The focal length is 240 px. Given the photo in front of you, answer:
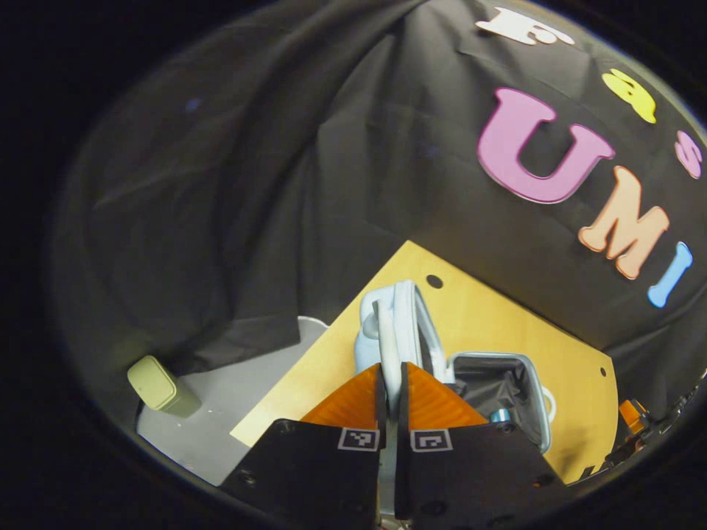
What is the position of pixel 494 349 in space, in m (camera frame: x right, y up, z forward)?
(0.338, -0.241, 0.470)

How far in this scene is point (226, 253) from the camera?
633 millimetres

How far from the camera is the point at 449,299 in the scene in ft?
1.926

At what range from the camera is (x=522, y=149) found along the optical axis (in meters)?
0.396

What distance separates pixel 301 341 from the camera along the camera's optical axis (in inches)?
43.11

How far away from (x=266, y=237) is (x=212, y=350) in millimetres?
558

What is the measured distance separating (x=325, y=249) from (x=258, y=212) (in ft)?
1.123

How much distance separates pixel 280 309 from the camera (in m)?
0.962

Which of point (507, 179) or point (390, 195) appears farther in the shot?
point (390, 195)

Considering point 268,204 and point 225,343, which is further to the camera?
point 225,343

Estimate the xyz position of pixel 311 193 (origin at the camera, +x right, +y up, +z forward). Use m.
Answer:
(-0.147, 0.270, 0.751)

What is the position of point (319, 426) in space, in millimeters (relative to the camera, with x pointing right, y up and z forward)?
(-16, -67, 68)

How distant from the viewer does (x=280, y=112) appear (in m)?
0.450

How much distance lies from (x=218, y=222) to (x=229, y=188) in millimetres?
102

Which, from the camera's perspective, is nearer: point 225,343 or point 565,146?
point 565,146

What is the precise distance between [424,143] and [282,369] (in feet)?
3.635

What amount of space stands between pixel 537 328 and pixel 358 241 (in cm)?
71.5

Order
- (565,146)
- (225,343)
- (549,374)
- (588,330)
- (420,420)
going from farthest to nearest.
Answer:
(225,343) → (588,330) → (549,374) → (565,146) → (420,420)

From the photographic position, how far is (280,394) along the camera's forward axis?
11.78 inches

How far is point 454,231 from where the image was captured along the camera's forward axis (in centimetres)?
64.3

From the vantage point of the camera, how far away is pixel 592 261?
41.6 centimetres

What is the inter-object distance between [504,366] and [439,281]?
13.03 inches

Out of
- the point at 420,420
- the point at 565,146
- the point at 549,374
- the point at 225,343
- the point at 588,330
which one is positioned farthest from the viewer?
the point at 225,343
